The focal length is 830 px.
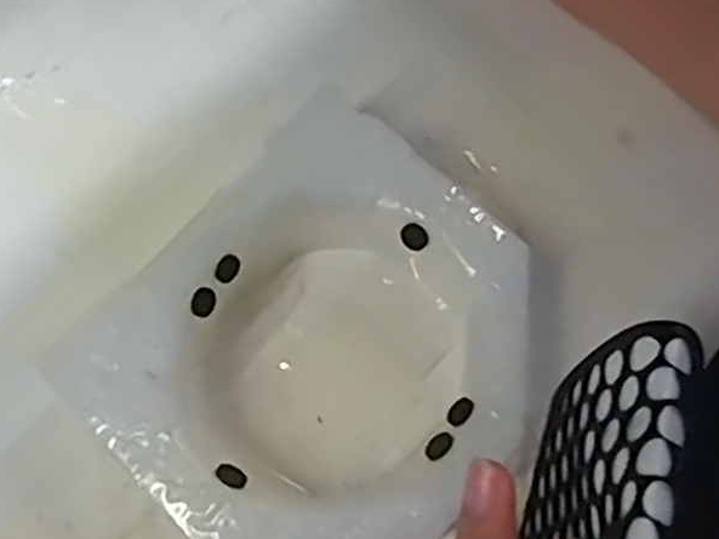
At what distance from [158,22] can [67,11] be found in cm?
4.0

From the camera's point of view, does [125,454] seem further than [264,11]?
No

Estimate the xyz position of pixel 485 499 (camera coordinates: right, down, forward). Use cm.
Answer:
(3.0, 5.5, 19.7)

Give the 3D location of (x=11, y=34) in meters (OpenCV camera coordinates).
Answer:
(-0.151, -0.102, 0.365)

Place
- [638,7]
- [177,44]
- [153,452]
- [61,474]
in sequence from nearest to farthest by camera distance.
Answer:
[153,452], [61,474], [638,7], [177,44]

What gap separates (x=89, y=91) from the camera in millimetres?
360

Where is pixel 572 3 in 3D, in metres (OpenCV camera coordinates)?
(0.092, -0.115, 0.355)

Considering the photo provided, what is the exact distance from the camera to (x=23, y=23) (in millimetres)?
368

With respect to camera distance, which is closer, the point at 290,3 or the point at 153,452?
the point at 153,452

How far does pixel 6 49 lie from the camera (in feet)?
1.19

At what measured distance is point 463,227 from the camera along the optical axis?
29.6cm

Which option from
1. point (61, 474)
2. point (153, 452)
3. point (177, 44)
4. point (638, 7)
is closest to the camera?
point (153, 452)

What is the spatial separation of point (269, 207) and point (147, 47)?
0.382ft

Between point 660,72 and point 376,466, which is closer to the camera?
point 376,466

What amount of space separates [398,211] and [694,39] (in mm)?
138

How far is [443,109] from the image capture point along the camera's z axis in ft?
1.13

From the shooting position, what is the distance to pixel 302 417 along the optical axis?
0.31 m

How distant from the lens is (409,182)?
11.90 inches

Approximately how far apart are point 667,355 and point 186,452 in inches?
5.90

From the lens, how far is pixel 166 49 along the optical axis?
1.208 feet

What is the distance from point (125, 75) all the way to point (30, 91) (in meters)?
0.04

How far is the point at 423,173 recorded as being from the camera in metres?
0.30

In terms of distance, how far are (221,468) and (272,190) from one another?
0.10 m
